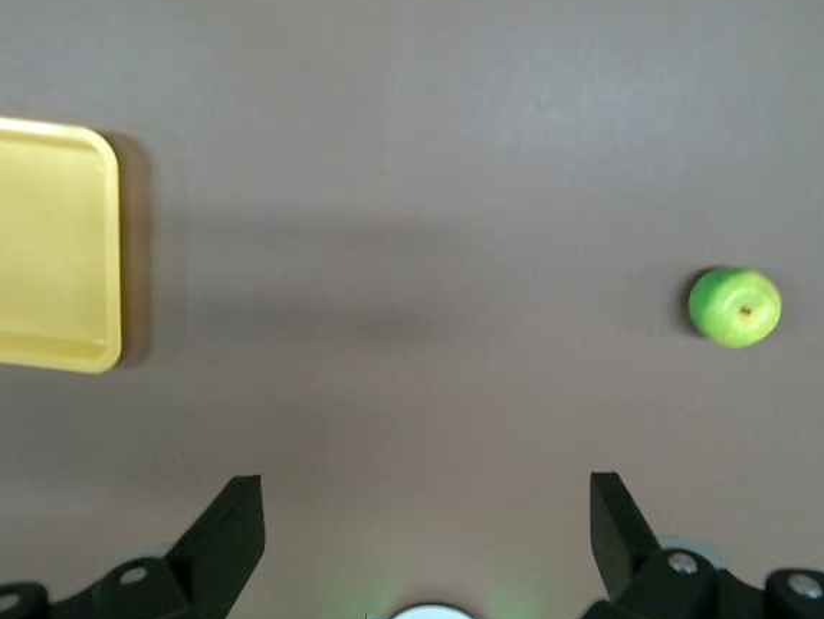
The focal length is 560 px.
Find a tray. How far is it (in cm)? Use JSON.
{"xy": [59, 170], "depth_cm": 59.2}
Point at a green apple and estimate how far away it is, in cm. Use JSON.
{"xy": [736, 307], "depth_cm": 53.3}
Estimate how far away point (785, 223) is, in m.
0.58
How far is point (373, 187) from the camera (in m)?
0.59
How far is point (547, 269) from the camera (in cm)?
60.0
